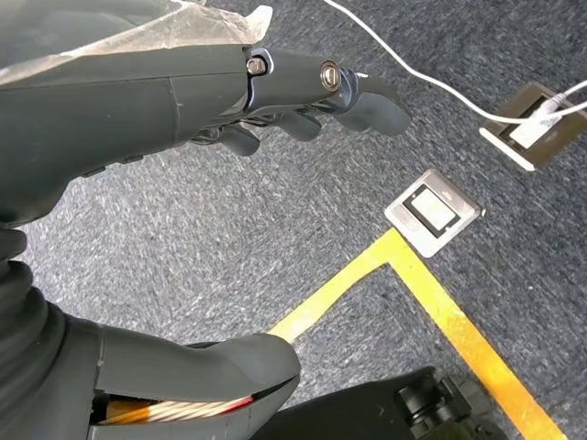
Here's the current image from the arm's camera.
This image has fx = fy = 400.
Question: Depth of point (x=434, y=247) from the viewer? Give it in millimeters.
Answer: 626

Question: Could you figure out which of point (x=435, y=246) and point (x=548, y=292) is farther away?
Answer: point (x=435, y=246)

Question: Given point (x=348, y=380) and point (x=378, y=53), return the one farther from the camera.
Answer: point (x=378, y=53)

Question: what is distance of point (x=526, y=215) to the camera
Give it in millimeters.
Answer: 585

